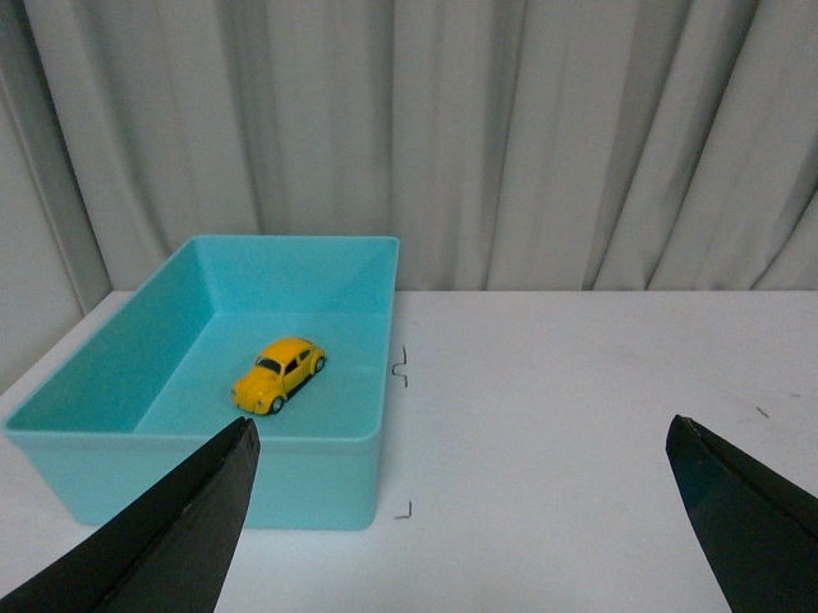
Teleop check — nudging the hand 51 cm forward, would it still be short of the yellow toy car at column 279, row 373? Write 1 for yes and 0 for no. 0
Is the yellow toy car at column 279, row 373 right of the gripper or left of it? Left, that's it.
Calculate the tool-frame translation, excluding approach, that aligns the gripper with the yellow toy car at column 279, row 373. Go 12.3 cm left and 20.4 cm down.
